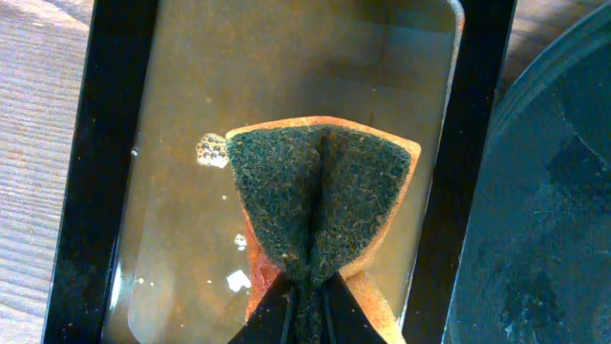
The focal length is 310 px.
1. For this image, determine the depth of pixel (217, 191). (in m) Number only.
0.183
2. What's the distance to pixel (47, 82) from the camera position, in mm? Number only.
182
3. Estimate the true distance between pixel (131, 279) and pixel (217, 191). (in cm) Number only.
7.5
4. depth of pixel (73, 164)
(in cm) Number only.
15.3
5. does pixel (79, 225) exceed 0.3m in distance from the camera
No
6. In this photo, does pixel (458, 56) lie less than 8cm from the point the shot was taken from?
No
